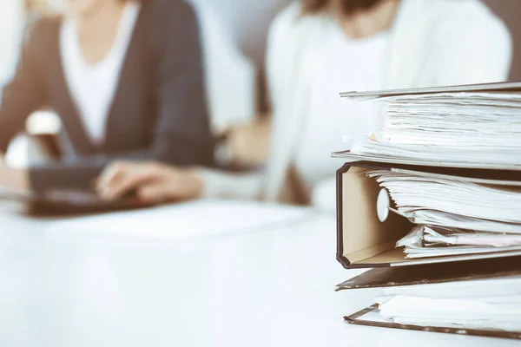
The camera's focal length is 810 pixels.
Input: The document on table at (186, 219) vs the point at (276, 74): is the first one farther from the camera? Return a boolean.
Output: false
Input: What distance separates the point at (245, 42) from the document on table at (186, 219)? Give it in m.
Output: I'd say 0.576 m.
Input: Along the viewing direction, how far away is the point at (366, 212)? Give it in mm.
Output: 682 mm from the camera.
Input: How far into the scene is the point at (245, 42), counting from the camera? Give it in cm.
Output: About 150.9 cm.
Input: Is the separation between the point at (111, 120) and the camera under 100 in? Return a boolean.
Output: true
